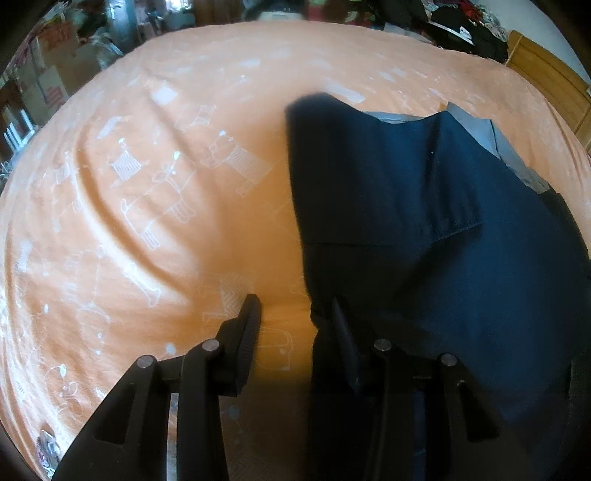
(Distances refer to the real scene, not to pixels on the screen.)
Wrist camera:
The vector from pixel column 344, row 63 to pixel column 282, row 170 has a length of 27.9 cm.
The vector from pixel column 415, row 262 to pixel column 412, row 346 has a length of 5.1 cm.
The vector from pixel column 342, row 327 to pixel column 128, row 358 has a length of 10.1 cm.
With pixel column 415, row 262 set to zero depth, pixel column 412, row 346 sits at -2.0 cm.
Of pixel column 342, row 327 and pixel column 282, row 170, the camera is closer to pixel column 342, row 327.
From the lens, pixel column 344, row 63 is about 26.7 cm away.
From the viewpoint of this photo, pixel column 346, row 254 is 12.6 cm away.
